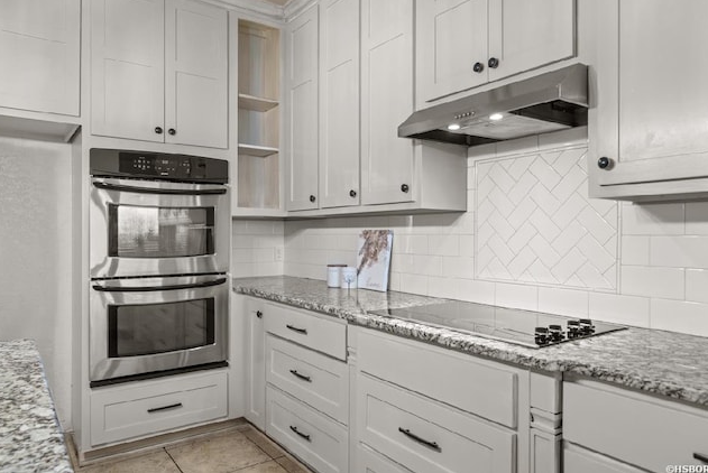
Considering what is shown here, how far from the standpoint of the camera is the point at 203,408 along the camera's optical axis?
3.02 m

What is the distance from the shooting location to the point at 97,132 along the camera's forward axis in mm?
2730

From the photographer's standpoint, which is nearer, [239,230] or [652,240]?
[652,240]

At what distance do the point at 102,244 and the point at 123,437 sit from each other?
42.0 inches

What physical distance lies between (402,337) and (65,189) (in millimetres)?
2306

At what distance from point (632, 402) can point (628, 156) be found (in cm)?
72

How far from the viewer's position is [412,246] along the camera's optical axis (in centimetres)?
278

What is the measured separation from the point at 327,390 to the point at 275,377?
1.84 ft

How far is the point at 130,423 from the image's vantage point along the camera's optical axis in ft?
9.20

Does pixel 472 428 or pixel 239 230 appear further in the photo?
pixel 239 230

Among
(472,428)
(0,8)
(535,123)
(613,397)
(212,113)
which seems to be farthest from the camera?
(212,113)

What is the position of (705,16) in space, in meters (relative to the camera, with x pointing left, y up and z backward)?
(-0.93, 0.59, -1.35)

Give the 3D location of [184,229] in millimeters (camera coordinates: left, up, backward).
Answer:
(992, 43, -2968)

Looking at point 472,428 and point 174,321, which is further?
point 174,321

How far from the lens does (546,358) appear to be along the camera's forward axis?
1399mm

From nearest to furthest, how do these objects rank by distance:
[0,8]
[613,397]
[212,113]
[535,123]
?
[613,397] → [535,123] → [0,8] → [212,113]

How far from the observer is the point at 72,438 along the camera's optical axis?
3.00m

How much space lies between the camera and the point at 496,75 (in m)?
1.92

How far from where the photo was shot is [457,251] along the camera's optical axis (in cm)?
253

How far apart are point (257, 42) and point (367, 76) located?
52.3 inches

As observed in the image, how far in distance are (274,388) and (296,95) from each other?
5.92ft

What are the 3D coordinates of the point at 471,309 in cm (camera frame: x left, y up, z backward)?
(-51, -32, -222)

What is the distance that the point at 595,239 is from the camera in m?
1.95
